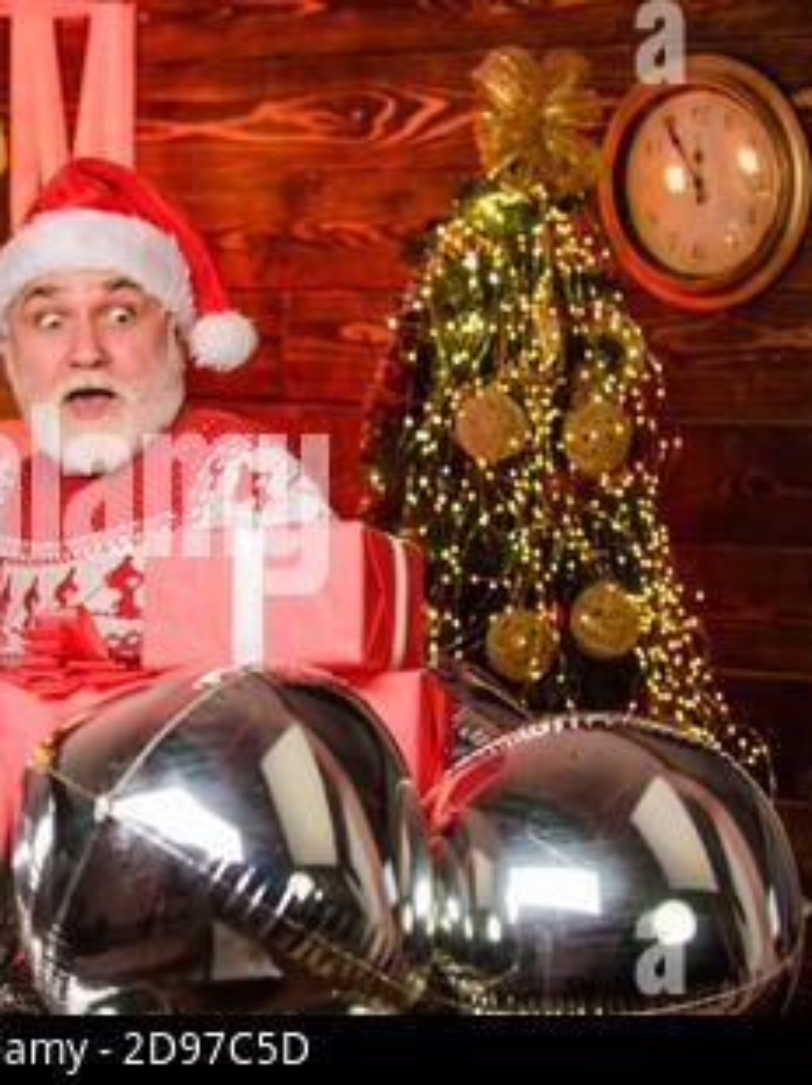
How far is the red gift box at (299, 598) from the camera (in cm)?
207.0
